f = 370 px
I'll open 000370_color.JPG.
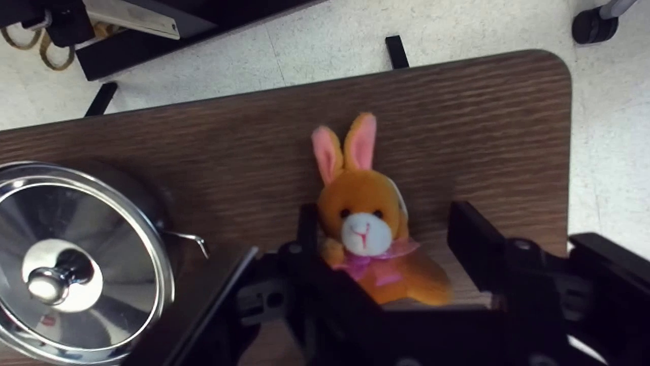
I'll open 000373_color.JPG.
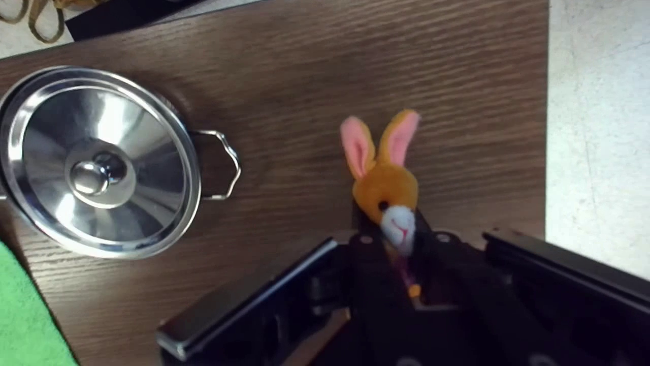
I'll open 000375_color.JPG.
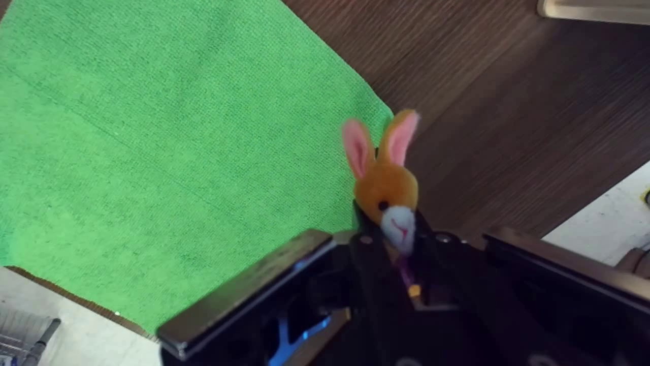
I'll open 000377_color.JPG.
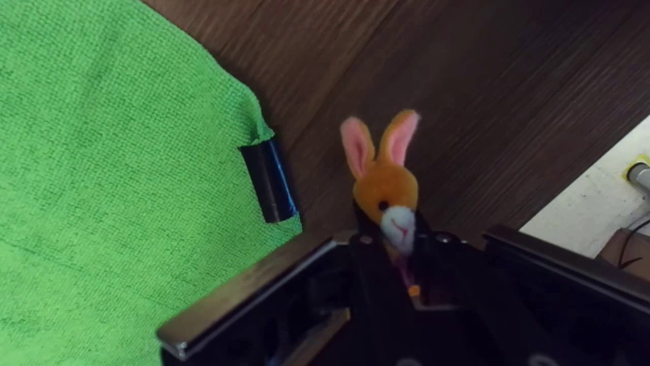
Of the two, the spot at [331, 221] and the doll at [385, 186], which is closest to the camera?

The closer one is the doll at [385, 186].

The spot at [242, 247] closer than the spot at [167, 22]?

No

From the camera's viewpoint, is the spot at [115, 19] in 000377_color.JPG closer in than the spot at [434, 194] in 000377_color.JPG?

Yes

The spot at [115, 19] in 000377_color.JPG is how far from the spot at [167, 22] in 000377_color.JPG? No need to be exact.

About 2 centimeters apart.

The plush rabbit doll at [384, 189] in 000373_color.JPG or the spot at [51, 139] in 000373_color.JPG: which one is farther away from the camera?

The spot at [51, 139] in 000373_color.JPG is the farther one.

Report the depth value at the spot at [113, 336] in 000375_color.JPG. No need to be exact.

The spot at [113, 336] in 000375_color.JPG sits about 137 centimeters away.

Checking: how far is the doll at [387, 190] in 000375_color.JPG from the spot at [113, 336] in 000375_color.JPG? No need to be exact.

157 centimeters

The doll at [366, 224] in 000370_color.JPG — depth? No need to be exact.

Somewhere near 14 centimeters.

